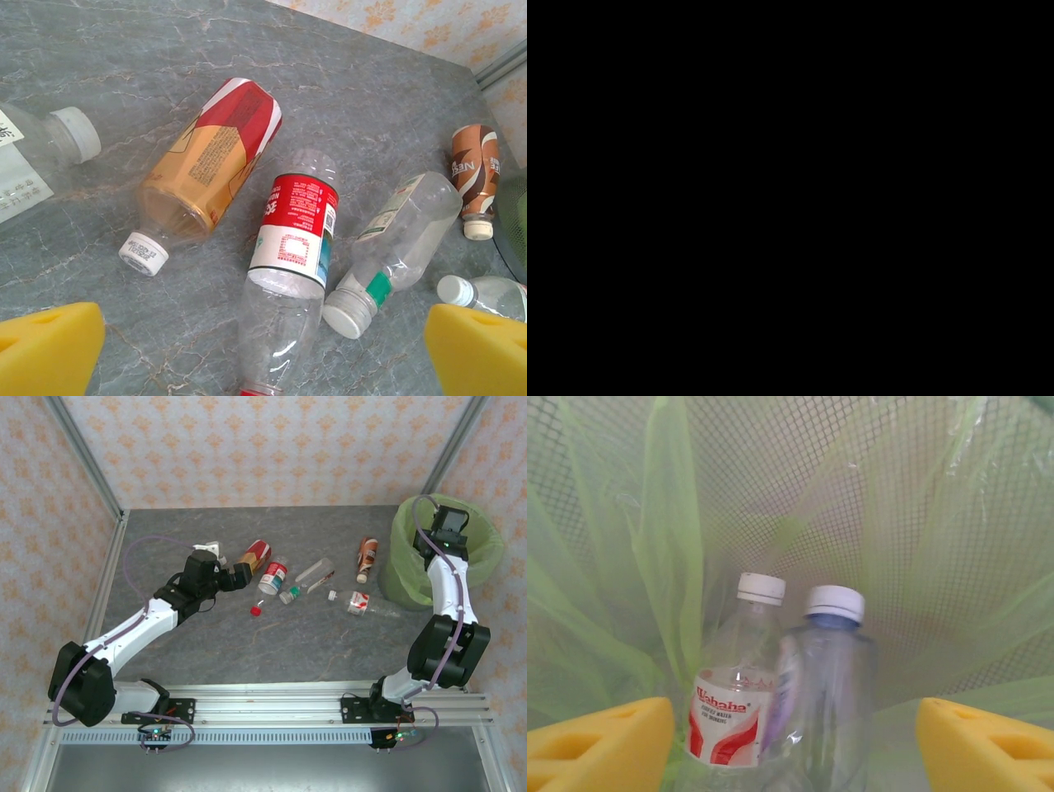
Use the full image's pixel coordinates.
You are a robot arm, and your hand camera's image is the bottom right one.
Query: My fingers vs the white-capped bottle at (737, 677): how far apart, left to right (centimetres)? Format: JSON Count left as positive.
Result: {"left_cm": 3.5}
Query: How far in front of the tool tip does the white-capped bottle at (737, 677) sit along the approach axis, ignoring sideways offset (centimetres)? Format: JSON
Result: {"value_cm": 8.6}
